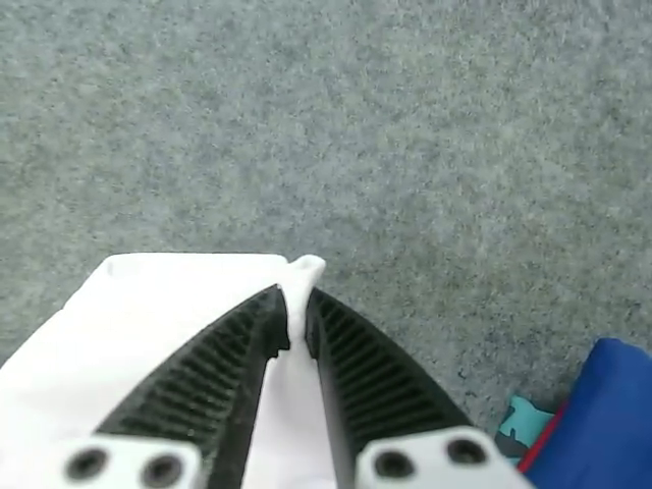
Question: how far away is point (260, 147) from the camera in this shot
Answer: 17.8 cm

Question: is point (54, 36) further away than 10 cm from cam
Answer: yes

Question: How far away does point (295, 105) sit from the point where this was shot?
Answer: 17.9 cm

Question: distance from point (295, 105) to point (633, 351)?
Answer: 14.0 cm

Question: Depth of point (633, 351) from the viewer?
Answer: 13.9 cm

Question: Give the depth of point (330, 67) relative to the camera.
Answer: 18.0 cm

